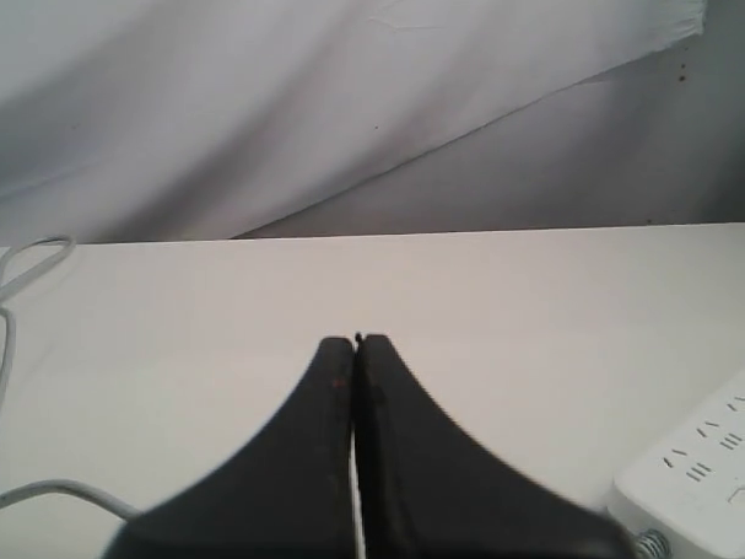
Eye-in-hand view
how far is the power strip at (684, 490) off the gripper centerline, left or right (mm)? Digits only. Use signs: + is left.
-186
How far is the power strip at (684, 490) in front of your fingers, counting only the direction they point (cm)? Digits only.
17.2
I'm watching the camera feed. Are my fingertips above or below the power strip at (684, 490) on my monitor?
above
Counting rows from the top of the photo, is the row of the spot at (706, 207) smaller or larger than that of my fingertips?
smaller
